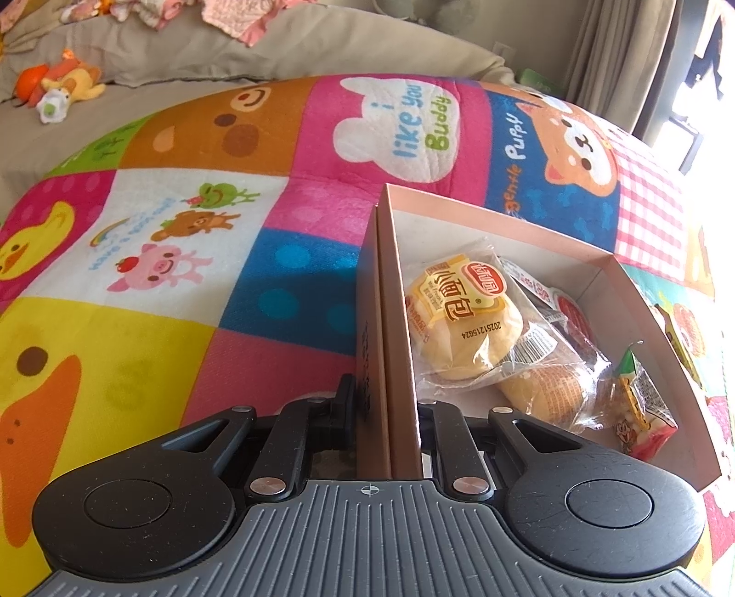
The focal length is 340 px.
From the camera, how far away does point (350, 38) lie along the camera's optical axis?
0.730 metres

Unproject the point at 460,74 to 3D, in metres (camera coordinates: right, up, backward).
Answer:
(0.249, 0.635, -0.776)

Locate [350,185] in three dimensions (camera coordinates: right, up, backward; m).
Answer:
(-0.019, 0.112, -0.313)

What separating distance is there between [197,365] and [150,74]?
1154 millimetres

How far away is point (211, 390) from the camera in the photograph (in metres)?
0.145

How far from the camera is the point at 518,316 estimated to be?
0.488 feet

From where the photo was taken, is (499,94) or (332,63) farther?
(332,63)

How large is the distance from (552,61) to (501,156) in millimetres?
994

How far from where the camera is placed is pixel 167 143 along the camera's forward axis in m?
0.281

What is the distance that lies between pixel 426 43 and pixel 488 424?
39.50 inches

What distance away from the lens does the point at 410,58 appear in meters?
0.761

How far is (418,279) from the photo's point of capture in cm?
16.9

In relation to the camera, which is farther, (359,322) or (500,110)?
(500,110)

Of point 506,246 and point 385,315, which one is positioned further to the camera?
point 506,246

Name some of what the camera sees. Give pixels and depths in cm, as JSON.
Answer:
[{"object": "wrapped bun", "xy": [464, 317], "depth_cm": 14.9}, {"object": "pink cardboard box", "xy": [505, 229], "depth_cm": 19.9}]

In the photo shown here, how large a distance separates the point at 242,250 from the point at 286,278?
41 millimetres

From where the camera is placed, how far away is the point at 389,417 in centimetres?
9.8

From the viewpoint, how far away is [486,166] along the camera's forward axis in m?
0.327
